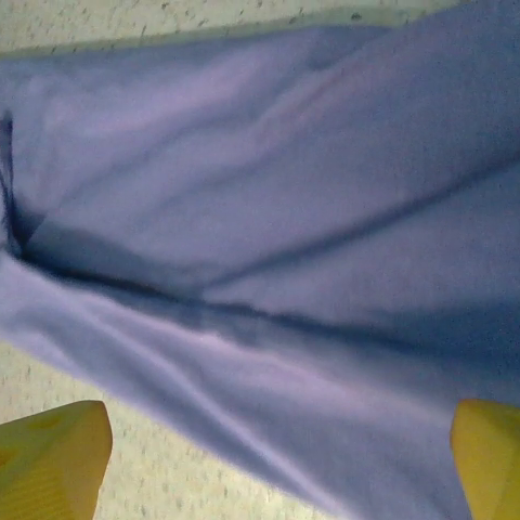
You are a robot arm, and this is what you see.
how far forward along the gripper's axis is the cloth located at [301, 241] relative to the finger tips
Give it in inches. -> Roughly 3.8 in.
How should I move, left or right, to get my gripper in line with the cloth located at [301, 241]? -> Right.
